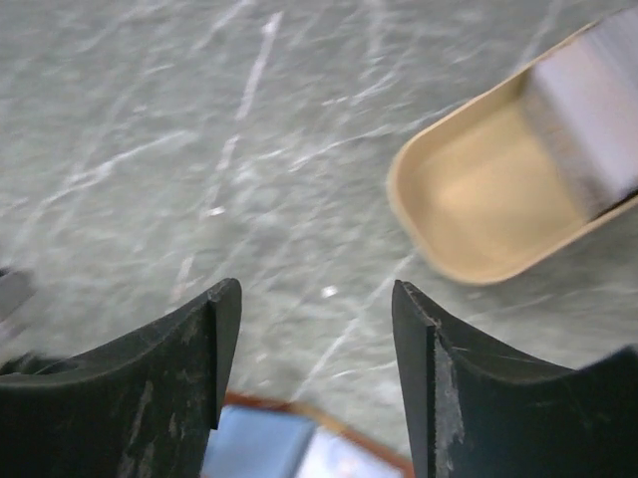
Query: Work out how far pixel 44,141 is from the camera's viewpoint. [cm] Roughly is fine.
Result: 41
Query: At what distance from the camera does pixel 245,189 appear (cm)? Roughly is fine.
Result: 34
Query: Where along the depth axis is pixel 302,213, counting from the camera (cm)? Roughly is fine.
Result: 32
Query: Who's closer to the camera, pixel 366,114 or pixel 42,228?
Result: pixel 366,114
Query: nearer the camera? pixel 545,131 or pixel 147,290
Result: pixel 545,131
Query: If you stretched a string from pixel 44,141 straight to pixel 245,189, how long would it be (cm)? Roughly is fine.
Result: 22
